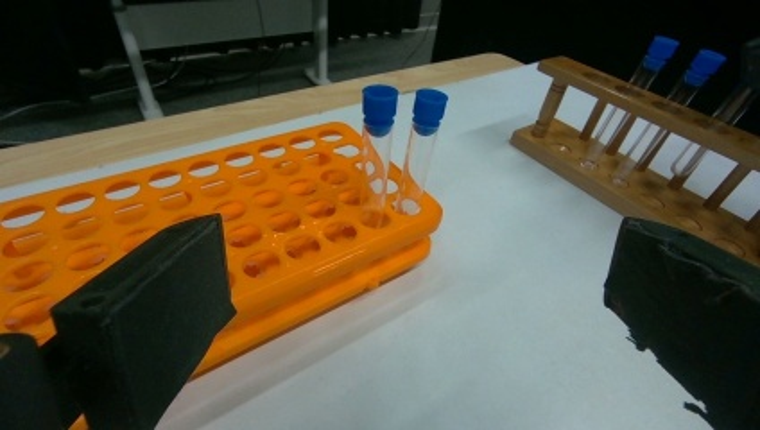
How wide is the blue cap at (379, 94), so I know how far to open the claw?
15 mm
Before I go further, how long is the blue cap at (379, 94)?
22 mm
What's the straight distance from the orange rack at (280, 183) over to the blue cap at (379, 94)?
94 mm
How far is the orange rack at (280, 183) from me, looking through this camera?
237 mm
